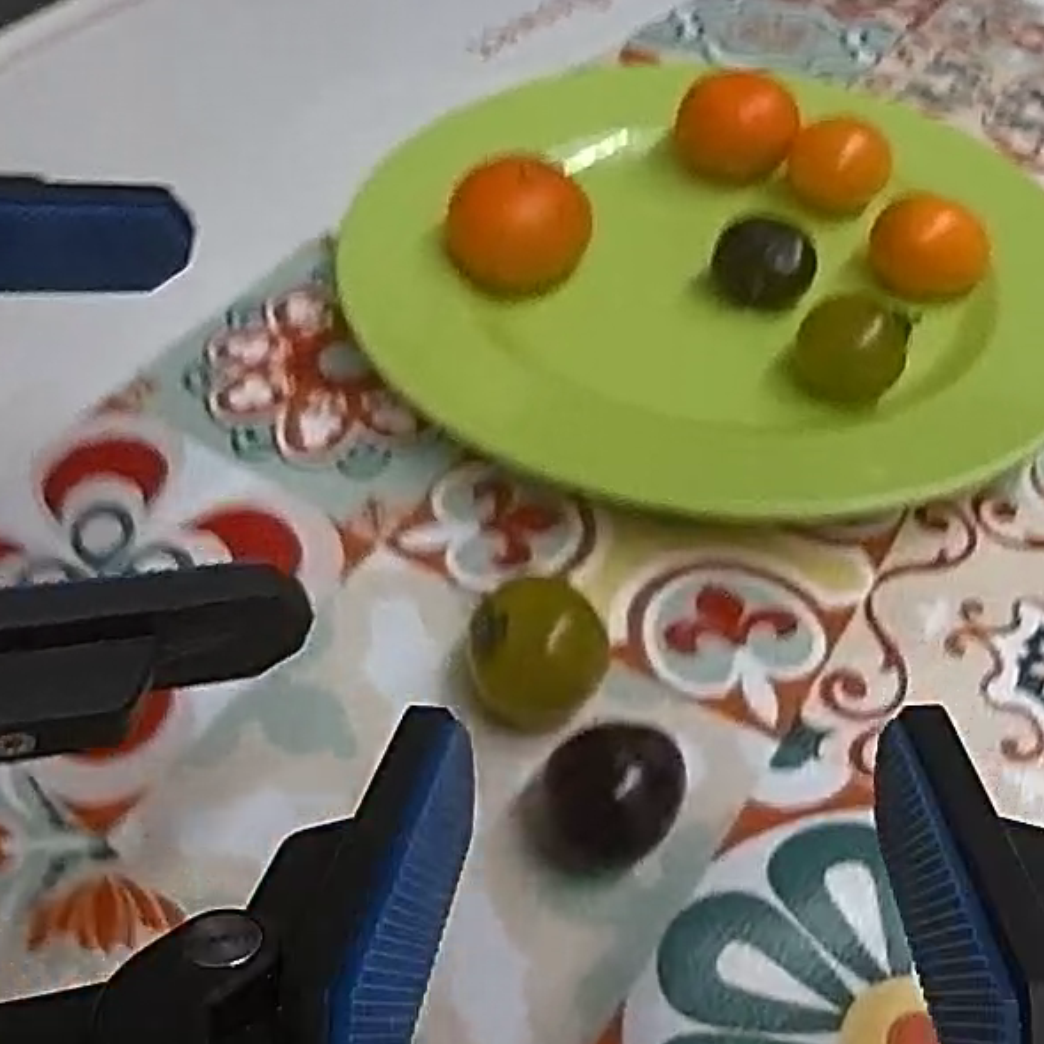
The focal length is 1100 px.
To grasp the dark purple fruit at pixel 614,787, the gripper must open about 2.6cm.
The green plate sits 27.6cm from the camera.
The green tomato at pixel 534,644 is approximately 2.7cm in width.
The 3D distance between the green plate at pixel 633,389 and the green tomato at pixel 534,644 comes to 9.4cm.
